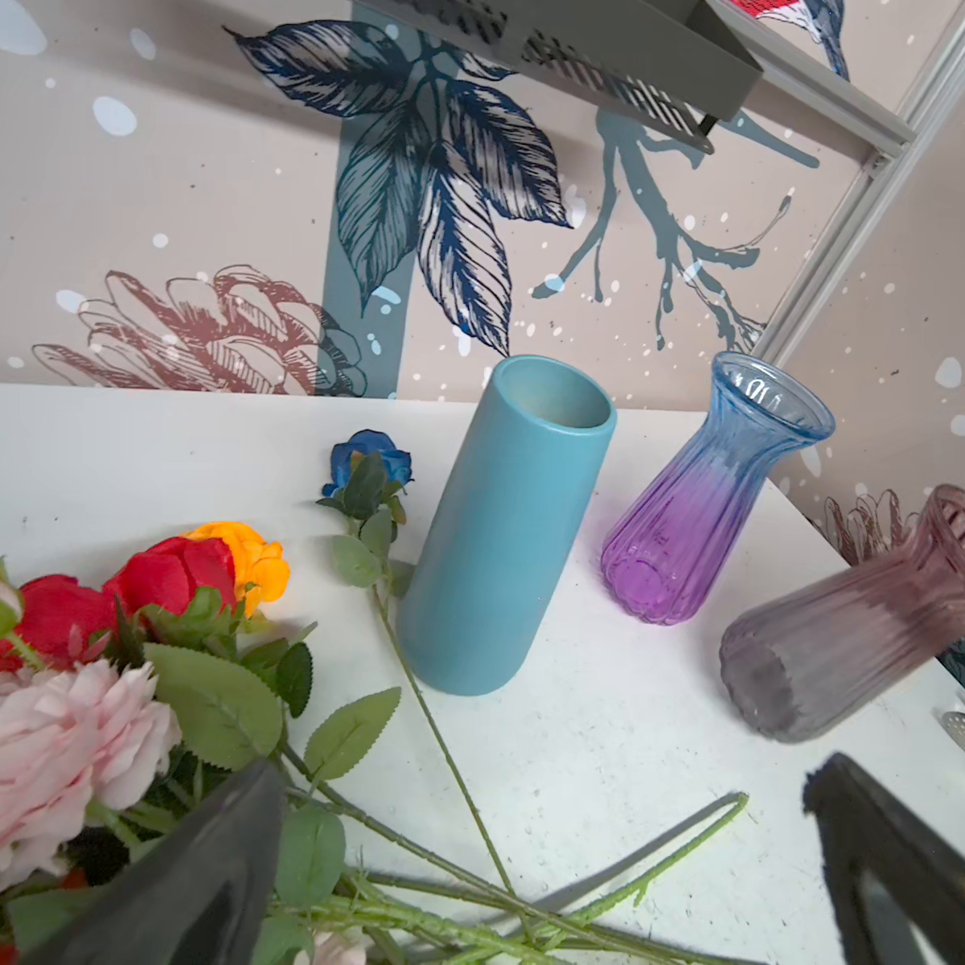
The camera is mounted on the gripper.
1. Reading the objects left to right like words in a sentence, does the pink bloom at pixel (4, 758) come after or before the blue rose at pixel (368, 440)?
before
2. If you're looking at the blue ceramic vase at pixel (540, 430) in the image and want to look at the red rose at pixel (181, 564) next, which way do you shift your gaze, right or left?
left
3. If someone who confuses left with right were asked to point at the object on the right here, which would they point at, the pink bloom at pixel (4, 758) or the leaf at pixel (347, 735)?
the pink bloom
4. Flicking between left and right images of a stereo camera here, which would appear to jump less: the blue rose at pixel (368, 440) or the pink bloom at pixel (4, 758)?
the blue rose
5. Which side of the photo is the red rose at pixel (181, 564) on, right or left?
left
